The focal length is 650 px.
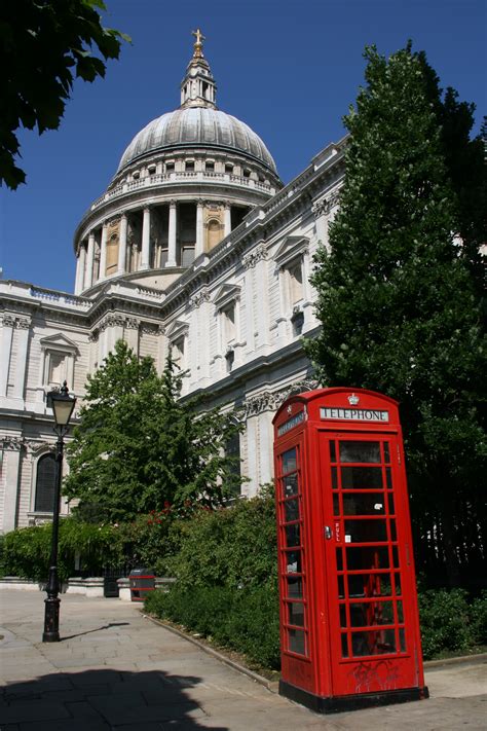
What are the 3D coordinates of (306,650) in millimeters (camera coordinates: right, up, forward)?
(662, -2984, 6785)

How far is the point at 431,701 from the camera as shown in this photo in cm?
687

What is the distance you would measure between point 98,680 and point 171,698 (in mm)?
1458

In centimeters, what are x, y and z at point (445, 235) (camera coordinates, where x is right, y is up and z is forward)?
(382, 245, 1223)

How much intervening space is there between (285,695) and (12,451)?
3403 centimetres

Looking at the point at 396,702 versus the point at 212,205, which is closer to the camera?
the point at 396,702

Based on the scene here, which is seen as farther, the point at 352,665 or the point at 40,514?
the point at 40,514

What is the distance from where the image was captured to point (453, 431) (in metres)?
10.7

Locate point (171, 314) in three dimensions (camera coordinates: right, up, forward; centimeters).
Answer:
(-469, 332, 4188)

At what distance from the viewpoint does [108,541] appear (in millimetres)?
22359

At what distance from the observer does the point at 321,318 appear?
12.9 m

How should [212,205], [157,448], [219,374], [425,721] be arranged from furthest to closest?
[212,205]
[219,374]
[157,448]
[425,721]

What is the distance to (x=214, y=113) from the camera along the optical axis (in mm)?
64562

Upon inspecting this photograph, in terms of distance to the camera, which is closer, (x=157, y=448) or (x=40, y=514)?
(x=157, y=448)

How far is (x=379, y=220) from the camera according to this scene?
12672 mm

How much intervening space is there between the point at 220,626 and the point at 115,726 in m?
4.74

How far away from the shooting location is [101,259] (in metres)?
54.8

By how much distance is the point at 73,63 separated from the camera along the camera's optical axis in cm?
479

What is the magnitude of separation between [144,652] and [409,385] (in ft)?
20.8

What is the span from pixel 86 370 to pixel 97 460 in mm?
18795

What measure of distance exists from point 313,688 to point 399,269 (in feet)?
25.1

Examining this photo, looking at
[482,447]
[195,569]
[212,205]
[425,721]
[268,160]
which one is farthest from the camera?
[268,160]

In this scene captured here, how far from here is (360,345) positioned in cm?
1195
